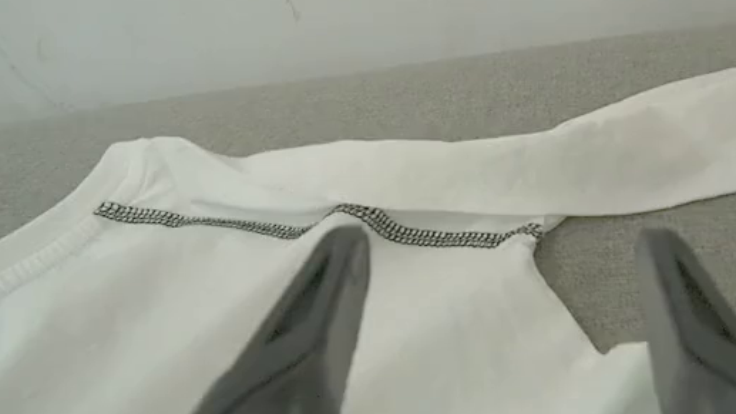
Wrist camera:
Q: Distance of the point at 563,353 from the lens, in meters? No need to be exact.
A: Around 0.22 m
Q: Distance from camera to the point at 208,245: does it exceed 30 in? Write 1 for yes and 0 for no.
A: 0
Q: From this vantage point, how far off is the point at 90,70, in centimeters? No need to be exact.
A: Around 64 cm
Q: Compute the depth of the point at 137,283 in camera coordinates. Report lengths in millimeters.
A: Around 311 mm
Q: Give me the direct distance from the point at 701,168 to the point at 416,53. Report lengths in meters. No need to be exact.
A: Around 0.33 m
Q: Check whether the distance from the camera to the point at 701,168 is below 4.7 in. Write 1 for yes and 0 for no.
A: 0
